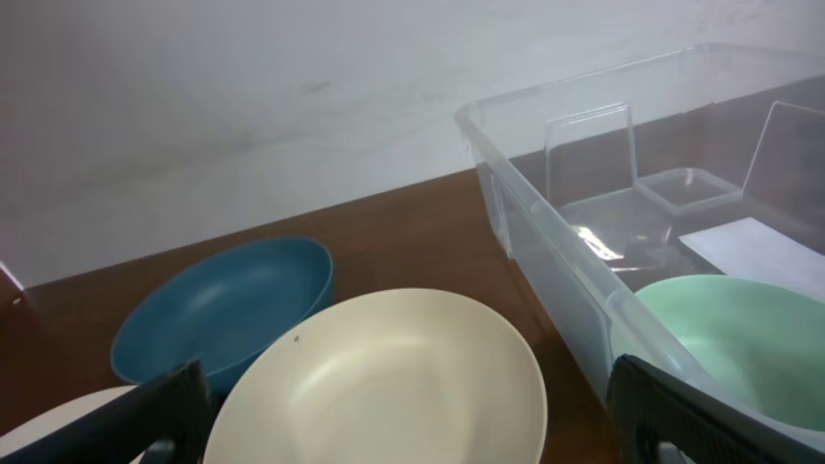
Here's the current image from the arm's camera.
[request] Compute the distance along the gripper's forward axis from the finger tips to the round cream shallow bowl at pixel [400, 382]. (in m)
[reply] 0.161 m
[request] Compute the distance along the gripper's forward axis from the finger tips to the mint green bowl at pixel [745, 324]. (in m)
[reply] 0.132 m
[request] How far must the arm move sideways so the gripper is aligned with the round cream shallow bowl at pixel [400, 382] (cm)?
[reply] Left: 1.0 cm
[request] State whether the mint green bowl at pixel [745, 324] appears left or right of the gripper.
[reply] Right
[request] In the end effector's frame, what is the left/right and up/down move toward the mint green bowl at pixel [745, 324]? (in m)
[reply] Right: 0.202 m, down: 0.089 m
